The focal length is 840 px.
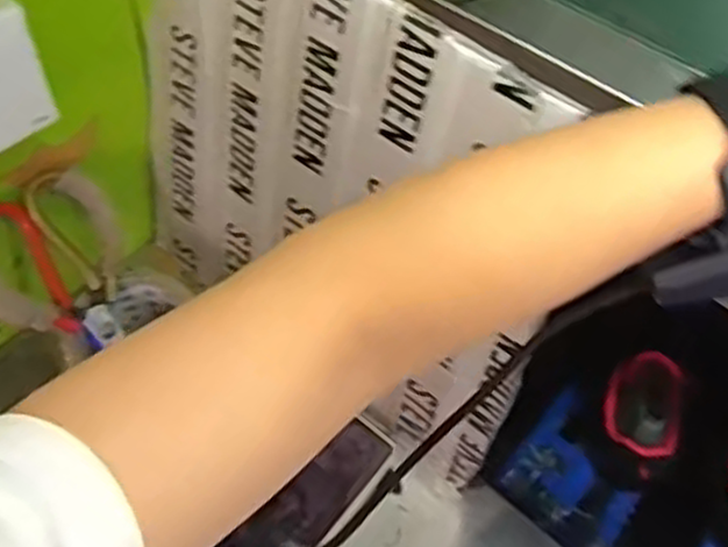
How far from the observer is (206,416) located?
261 millimetres

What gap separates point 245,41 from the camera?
530 millimetres

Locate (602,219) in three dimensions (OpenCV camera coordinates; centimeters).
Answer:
(8.0, -1.9, 28.4)

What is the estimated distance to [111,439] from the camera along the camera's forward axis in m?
0.250

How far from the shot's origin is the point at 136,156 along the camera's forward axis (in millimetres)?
657

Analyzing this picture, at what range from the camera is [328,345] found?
273 millimetres

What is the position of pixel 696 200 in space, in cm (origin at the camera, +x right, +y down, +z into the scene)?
(11.4, -2.6, 29.1)

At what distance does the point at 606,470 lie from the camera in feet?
2.250

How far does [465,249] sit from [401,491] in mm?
384

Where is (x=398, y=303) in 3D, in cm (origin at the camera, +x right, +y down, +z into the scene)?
(1.1, 0.8, 27.8)

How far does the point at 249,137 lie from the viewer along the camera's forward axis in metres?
0.582

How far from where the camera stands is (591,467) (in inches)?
26.93

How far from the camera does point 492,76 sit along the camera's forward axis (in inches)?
16.35
